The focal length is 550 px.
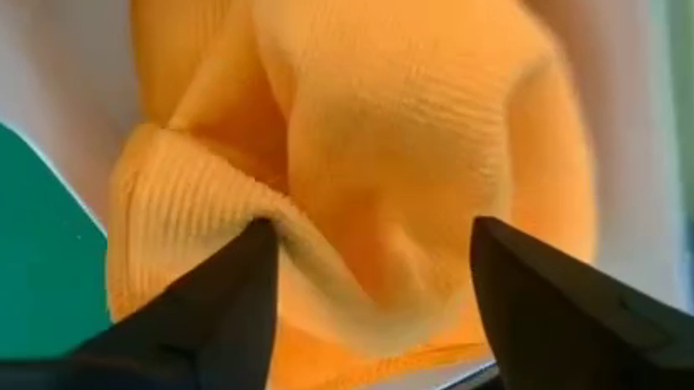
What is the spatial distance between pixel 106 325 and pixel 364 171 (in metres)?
0.152

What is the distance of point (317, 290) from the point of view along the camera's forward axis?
0.117 metres

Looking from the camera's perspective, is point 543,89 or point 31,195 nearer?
point 543,89

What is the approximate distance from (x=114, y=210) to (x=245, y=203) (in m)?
0.028

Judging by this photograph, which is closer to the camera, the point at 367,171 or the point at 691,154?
the point at 367,171

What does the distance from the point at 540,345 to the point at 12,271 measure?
0.187 meters

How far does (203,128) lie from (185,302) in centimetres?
5.6

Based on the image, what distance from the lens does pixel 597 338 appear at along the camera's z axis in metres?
0.066

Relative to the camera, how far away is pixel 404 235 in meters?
0.119

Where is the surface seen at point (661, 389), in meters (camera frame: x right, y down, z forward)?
(0.031, 0.019, 0.056)

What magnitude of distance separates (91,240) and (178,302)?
142mm

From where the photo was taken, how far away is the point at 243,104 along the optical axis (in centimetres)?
11.9

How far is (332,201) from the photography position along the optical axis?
0.382ft

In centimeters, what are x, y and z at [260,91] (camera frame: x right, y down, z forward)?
(-1.9, -2.3, 11.8)

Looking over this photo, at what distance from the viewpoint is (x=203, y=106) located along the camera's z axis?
11.9 centimetres

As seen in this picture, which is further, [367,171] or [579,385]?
[367,171]

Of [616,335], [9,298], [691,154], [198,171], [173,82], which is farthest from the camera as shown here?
[9,298]

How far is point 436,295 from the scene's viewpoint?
12.0 cm

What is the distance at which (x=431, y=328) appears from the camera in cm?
12.4

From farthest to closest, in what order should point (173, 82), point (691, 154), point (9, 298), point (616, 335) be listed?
point (9, 298) > point (691, 154) > point (173, 82) > point (616, 335)

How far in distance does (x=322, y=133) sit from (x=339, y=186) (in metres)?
0.012

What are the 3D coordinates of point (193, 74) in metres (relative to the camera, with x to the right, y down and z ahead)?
(-0.038, -0.030, 0.132)

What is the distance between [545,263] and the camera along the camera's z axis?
85 mm
